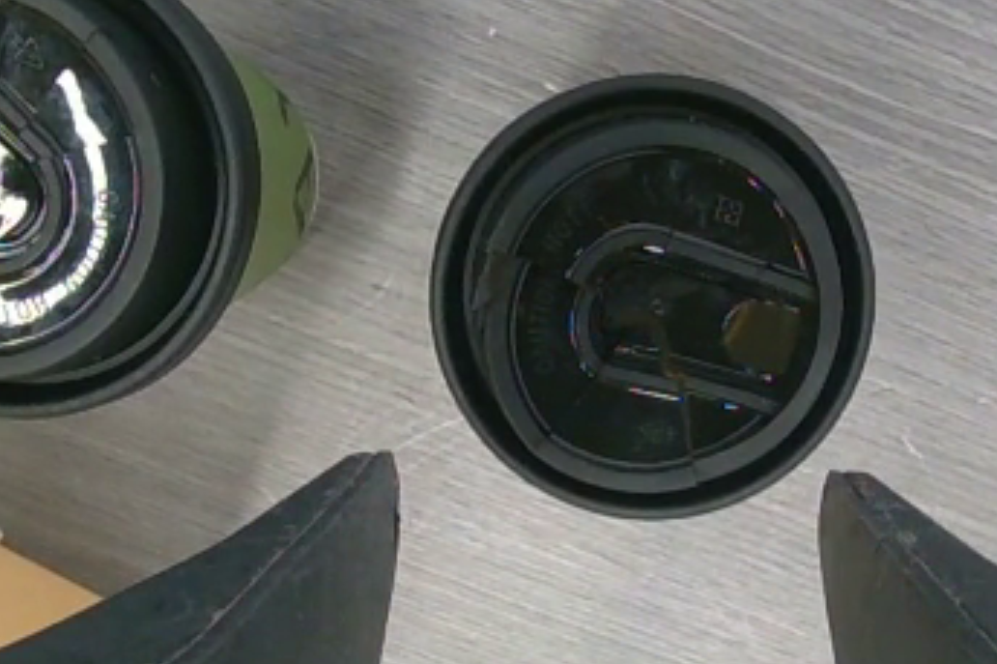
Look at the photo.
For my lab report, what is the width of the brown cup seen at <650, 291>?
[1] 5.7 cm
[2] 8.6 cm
2
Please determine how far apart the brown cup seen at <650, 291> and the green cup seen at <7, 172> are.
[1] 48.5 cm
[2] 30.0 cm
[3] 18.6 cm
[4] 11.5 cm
4
